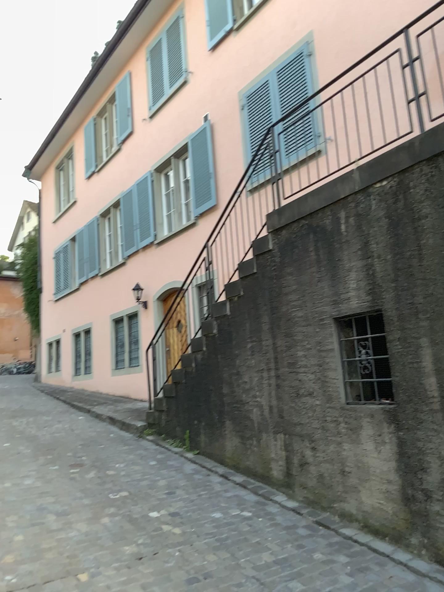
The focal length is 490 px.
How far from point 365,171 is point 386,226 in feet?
1.70

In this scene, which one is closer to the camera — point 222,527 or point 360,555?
point 360,555

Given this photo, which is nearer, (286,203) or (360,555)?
(360,555)

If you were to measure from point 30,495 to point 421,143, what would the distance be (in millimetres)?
4461

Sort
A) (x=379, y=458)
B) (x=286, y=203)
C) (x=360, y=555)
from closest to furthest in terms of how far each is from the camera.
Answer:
(x=360, y=555), (x=379, y=458), (x=286, y=203)

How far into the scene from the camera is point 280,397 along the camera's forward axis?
15.7 feet

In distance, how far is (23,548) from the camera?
3.43 metres

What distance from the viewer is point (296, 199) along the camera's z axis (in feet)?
15.4

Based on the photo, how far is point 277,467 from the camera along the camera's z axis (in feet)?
15.6

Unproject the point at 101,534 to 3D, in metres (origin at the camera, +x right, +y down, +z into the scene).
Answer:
(-0.91, 1.79, 3.69)

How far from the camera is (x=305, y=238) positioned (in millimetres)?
4535

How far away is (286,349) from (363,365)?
2.68 feet

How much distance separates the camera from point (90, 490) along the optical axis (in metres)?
4.72

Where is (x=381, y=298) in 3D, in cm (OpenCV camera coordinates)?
(122, 3, 379)

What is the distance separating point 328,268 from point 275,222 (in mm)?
869

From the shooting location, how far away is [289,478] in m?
4.62

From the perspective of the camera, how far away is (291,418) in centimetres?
462

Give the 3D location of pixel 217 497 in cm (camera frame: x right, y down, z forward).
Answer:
(-5, 188, 457)

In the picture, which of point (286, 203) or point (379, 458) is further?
point (286, 203)

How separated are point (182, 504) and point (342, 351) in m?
1.95

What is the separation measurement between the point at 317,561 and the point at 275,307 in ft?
7.46

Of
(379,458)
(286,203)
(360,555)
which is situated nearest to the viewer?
(360,555)

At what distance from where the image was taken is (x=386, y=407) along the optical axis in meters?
3.70
